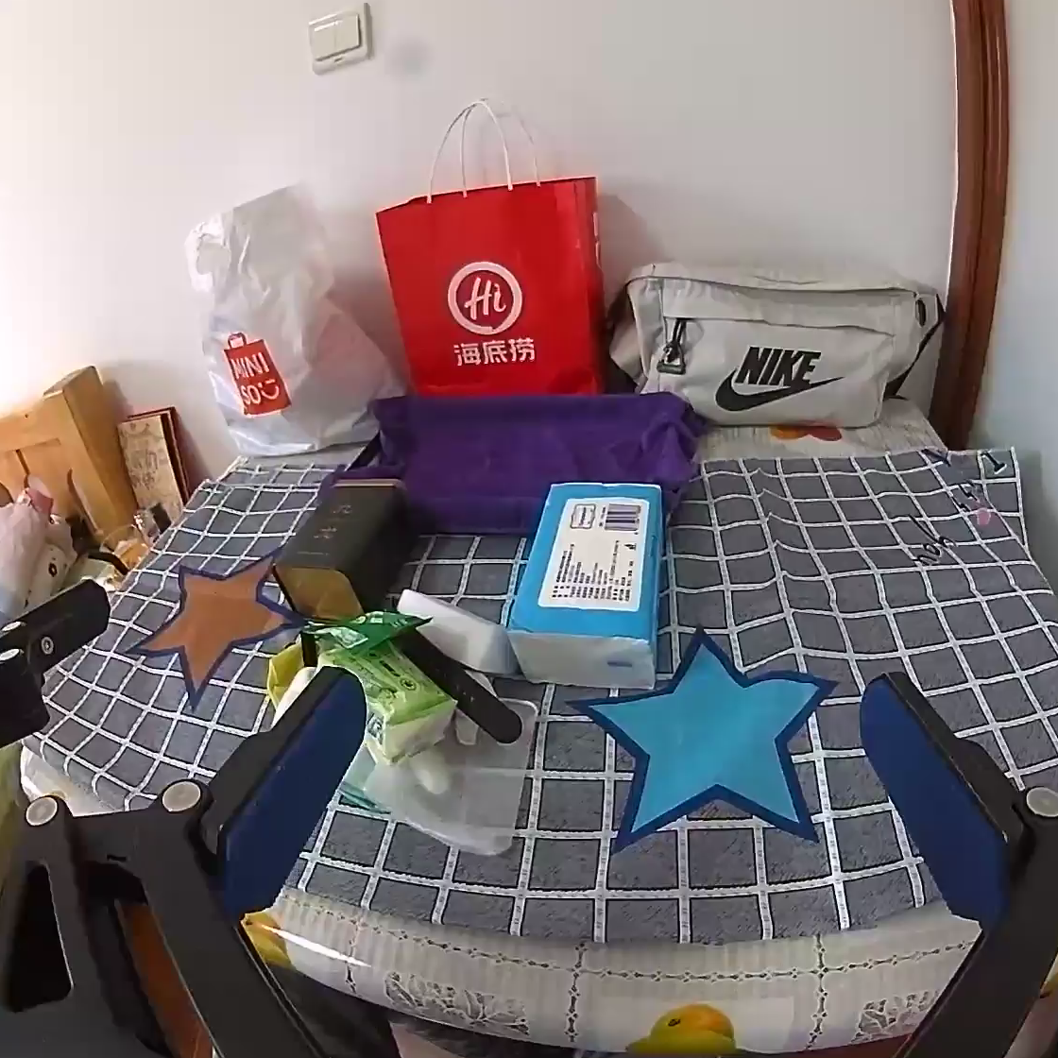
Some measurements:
Query: Would placing the grey waist bag at 756,347 require more free space than placing the blue tissue pack at 583,620?
[1] no [2] yes
Result: 2
Query: If a gripper is opened to exactly fit the blue tissue pack at 583,620 and then used on the grey waist bag at 756,347, would the opening be too wide or too narrow?
[1] too narrow [2] too wide
Result: 1
